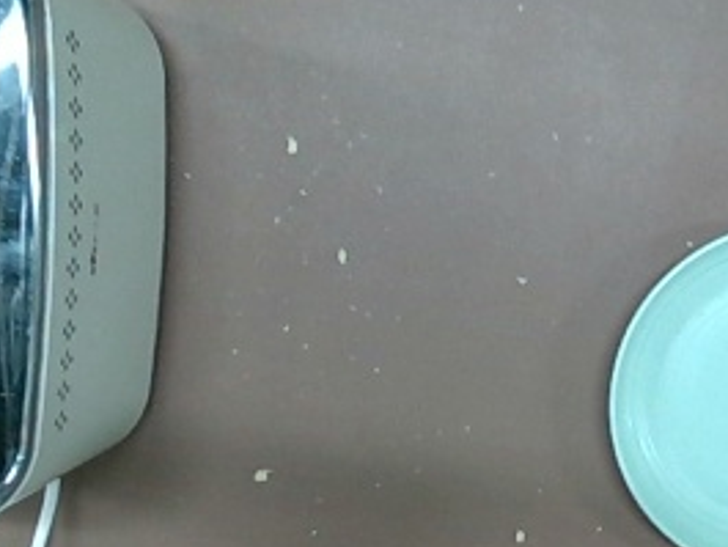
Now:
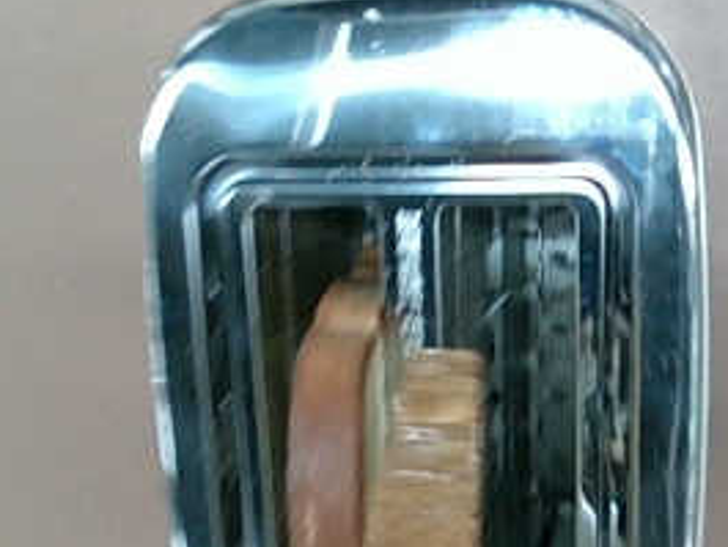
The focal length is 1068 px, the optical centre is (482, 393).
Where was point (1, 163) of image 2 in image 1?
out of view
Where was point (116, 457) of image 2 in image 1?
out of view
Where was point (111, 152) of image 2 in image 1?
out of view
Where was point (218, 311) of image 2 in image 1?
out of view
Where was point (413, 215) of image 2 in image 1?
out of view
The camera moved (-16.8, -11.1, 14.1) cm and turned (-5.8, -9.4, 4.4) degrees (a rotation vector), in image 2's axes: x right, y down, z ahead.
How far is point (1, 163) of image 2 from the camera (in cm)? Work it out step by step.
In image 1: out of view, so can't triangulate
Depth: about 47.9 cm
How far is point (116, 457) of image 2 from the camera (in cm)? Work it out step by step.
In image 1: out of view, so can't triangulate
Depth: about 50.8 cm
